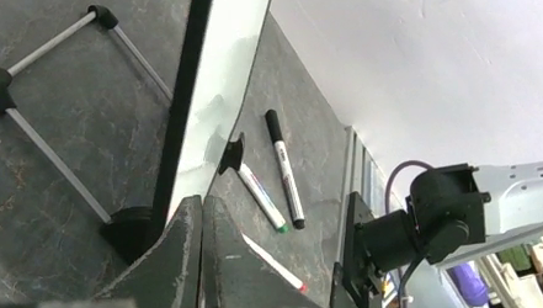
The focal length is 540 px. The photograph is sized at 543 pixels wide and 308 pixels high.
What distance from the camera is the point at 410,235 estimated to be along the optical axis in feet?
2.041

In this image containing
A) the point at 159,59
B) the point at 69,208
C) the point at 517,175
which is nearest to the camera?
the point at 69,208

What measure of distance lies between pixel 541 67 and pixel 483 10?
0.410 ft

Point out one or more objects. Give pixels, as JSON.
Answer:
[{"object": "board", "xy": [240, 27]}]

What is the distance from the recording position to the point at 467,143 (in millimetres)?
918

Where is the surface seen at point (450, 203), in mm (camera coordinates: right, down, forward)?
(184, 52, 583)

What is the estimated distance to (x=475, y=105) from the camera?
88.4 cm

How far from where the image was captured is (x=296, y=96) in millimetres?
731

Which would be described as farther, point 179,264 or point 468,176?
point 468,176

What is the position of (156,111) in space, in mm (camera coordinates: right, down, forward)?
(-89, -33, 402)

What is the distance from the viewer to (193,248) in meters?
0.104

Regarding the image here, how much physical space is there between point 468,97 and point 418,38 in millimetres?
128

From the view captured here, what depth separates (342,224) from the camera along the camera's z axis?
665 millimetres

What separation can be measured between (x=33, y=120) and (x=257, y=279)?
0.779 ft

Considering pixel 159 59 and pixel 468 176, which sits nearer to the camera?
pixel 159 59

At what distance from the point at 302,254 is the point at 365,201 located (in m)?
0.295

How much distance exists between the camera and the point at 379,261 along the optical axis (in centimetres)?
63.9

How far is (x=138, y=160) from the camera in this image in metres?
0.354
